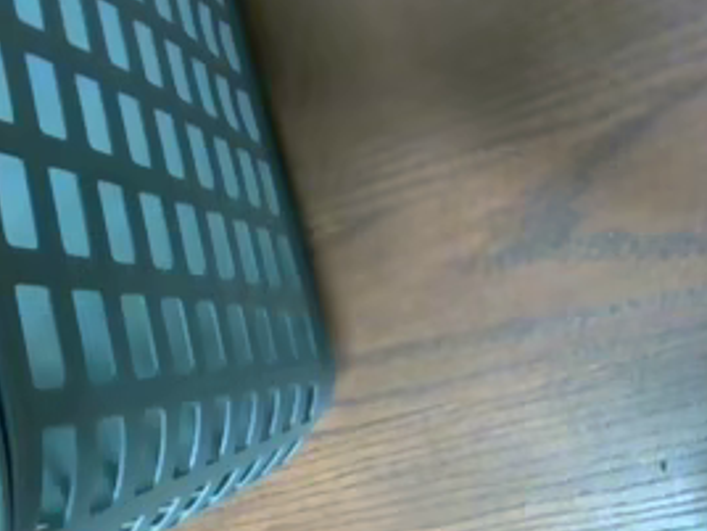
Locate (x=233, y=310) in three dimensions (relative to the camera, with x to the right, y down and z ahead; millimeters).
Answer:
(-43, 16, 301)

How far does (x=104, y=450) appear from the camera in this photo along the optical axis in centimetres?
18.9

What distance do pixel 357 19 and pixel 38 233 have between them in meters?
0.274

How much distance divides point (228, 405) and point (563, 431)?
0.170 meters

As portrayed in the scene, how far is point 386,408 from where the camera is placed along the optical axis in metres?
0.410

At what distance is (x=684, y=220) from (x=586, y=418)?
8.9cm

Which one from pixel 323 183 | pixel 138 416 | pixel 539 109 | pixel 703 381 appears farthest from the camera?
pixel 323 183

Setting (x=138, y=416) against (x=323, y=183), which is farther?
(x=323, y=183)

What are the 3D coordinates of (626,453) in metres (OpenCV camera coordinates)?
(0.108, 0.077, 0.372)

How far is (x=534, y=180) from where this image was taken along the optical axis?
0.393m

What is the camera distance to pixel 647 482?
368 millimetres

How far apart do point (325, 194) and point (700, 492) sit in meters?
0.204

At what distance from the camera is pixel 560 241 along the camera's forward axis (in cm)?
38.7

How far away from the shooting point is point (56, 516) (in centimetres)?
16.8

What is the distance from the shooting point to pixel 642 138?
0.378 m

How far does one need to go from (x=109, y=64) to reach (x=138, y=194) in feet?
0.150

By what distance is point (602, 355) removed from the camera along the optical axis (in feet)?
1.240

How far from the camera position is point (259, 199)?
368 mm

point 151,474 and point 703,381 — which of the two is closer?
point 151,474

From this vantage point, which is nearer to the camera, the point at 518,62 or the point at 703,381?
the point at 703,381

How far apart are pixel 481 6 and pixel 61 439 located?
30.2 centimetres

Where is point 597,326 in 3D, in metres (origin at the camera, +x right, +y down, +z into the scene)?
(0.098, 0.026, 0.380)

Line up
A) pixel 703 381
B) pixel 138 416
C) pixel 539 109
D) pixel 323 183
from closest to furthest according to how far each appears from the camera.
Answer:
pixel 138 416 → pixel 703 381 → pixel 539 109 → pixel 323 183
